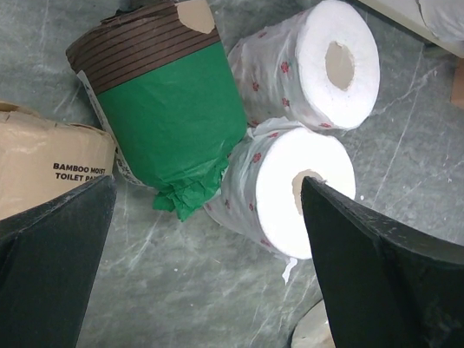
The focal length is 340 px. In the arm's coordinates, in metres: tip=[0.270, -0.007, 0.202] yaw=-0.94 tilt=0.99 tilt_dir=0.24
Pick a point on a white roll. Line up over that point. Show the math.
White roll: pixel (258, 205)
Where the gripper would land: (148, 170)
Gap right in the picture ≈ 0.077 m
Gap up in the picture ≈ -0.028 m
Picture right, in the arm's axes = (cos(yaw), sin(yaw)) = (cos(-0.94), sin(-0.94)) = (0.590, -0.808)
Picture up, in the arm's axes = (-sin(yaw), cos(yaw)) = (0.808, 0.590)
Move = gap right × picture right + gap up × picture up = 0.077 × (0.590, -0.808) + (-0.028) × (0.808, 0.590) = (0.023, -0.079) m
Goal = tip + move = (0.270, -0.007) + (0.023, -0.079) = (0.293, -0.086) m
Distance to move = √(0.023² + (-0.079)²) = 0.082 m
Lined up already (within 0.02 m)? 0.082 ≥ 0.02, so no
